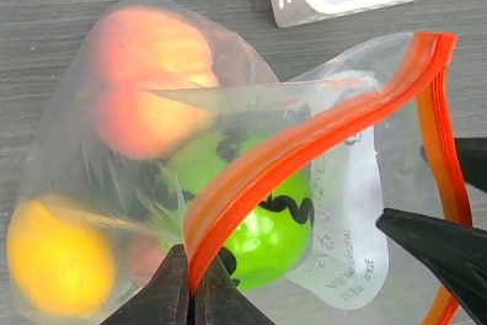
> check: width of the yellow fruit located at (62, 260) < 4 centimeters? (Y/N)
N
